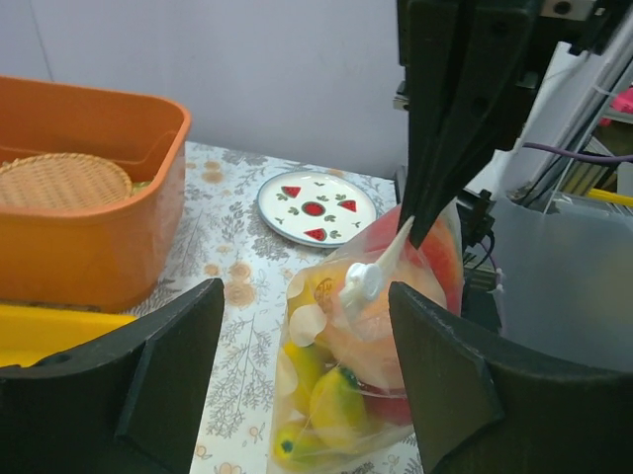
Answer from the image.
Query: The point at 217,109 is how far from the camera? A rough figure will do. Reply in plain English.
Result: The range from the camera to the point at 217,109 is 79 cm.
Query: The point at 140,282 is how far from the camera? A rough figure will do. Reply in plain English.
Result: The range from the camera to the point at 140,282 is 45 cm.
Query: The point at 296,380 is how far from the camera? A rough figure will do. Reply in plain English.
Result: The range from the camera to the point at 296,380 is 21 cm.
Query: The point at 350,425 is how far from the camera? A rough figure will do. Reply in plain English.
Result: The range from the camera to the point at 350,425 is 21 cm.
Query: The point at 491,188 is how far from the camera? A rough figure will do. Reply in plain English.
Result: The range from the camera to the point at 491,188 is 49 cm.
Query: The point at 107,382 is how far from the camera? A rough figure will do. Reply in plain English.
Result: The range from the camera to the point at 107,382 is 6 cm.
